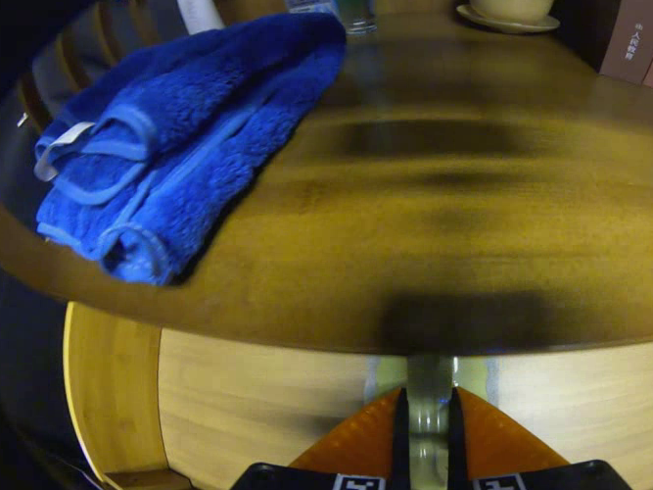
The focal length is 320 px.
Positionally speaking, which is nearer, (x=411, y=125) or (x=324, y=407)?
(x=324, y=407)

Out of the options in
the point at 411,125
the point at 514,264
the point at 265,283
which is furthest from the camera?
the point at 411,125

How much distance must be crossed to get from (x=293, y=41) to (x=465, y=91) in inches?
3.67

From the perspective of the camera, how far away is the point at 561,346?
0.220 ft

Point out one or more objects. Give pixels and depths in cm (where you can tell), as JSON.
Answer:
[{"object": "bench", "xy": [483, 223], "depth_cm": 9.4}, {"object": "folded blue towel", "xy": [189, 135], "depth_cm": 11.2}, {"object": "saucer", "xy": [510, 25]}]

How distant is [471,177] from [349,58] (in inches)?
5.82

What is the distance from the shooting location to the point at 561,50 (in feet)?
0.460

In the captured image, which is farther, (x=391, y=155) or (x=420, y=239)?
(x=391, y=155)

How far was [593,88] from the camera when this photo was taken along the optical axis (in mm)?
113

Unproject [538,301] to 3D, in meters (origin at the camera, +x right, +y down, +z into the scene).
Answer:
(0.059, 0.018, 0.075)

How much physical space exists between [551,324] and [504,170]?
0.218 feet

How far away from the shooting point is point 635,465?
0.039 m

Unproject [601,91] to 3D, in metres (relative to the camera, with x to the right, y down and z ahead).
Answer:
(0.142, -0.108, 0.111)

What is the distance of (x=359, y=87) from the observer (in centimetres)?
15.7

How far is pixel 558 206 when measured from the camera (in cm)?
8.7

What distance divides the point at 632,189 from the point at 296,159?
142 millimetres

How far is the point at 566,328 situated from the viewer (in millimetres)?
68

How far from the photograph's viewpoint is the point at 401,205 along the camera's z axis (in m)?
0.106
